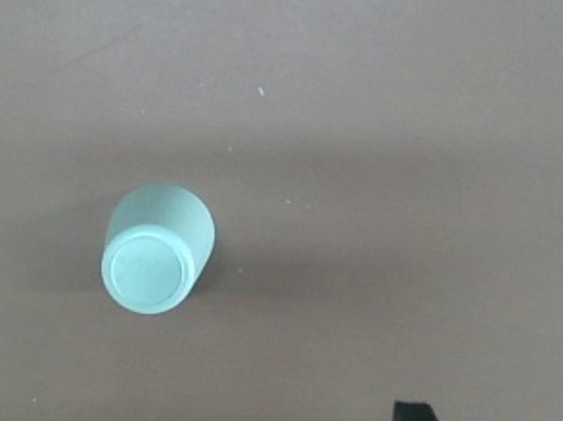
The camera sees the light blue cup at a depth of 0.448 m.
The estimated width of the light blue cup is 0.061 m.
